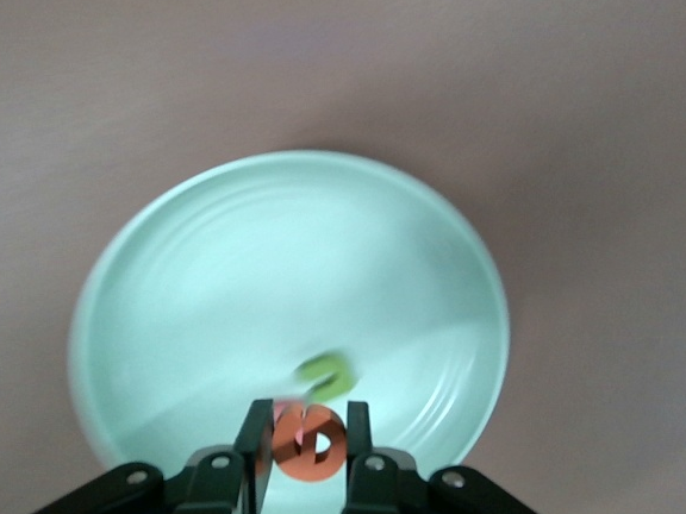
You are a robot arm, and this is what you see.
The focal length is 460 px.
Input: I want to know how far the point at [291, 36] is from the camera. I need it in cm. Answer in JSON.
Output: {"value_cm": 20.2}
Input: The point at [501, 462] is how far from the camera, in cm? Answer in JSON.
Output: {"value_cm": 27.7}
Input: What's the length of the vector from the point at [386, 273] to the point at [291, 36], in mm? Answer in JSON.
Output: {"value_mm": 117}
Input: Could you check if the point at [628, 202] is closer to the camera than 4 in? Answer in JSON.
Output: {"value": false}
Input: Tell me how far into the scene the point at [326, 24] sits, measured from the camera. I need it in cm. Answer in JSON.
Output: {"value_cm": 20.3}
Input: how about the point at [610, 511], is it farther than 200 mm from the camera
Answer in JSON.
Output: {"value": true}
